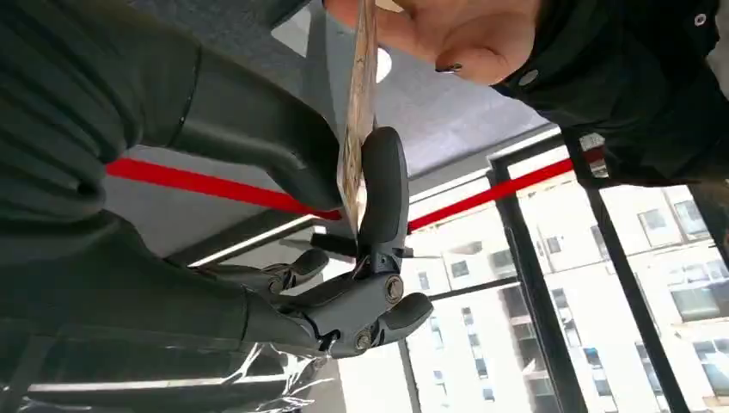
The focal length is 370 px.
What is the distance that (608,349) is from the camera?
2.81m

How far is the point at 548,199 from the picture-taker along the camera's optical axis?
324.7 centimetres

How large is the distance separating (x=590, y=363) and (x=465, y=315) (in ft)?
3.47

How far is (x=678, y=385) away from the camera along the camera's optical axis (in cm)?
252.6

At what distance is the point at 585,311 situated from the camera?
9.647ft

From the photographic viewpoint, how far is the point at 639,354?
268.9 cm

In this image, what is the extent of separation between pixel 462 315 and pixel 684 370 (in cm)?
162.4

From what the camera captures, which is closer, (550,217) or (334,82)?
(334,82)

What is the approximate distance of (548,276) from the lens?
3.14 meters

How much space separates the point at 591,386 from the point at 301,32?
10.424 feet

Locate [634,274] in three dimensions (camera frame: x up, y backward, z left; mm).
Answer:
(-493, -2767, -2020)

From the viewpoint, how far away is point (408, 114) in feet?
7.94

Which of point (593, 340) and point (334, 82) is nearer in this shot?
point (334, 82)

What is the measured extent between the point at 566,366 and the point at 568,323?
0.34 meters

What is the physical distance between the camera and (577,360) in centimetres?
291.6

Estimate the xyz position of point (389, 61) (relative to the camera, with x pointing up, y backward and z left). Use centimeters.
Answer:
(74.1, -186.2, -12.4)

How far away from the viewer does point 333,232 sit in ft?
4.10

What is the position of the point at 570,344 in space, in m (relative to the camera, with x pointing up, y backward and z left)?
(-1.087, -2.961, -1.648)

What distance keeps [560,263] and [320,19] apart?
2.74 metres

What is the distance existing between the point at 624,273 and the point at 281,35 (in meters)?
2.90
